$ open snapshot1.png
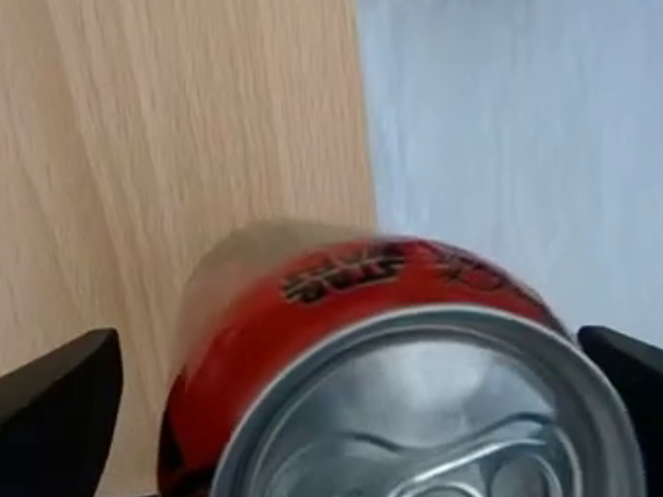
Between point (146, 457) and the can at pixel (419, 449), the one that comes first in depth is the can at pixel (419, 449).
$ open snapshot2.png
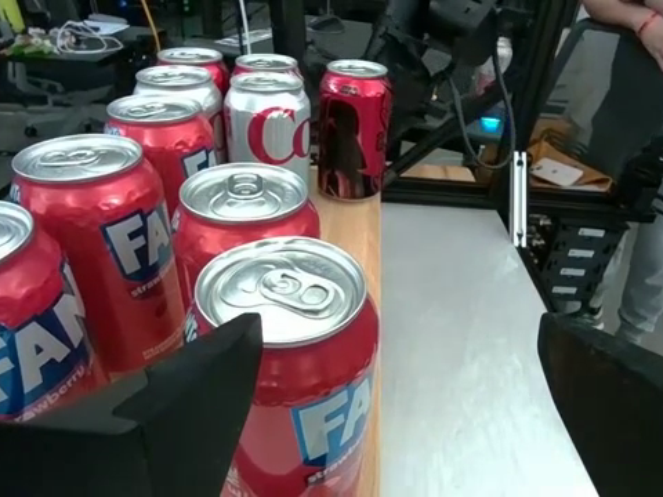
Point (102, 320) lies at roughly 23 centimetres from the camera.
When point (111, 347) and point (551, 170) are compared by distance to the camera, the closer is point (111, 347).
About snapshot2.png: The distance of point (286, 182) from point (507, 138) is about 61 centimetres.
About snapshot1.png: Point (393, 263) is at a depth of 8 centimetres.
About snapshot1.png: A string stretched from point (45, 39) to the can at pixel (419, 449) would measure 17 centimetres.
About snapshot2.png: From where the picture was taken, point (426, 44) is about 48 centimetres away.
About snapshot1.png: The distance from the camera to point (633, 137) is 38 centimetres.
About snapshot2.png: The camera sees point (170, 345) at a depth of 27 centimetres.
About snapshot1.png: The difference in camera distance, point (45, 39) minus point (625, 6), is -19 centimetres.
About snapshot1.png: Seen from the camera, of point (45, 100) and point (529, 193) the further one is point (529, 193).
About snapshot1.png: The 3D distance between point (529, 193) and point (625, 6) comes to 12 centimetres.
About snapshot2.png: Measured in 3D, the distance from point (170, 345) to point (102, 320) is 5 centimetres.
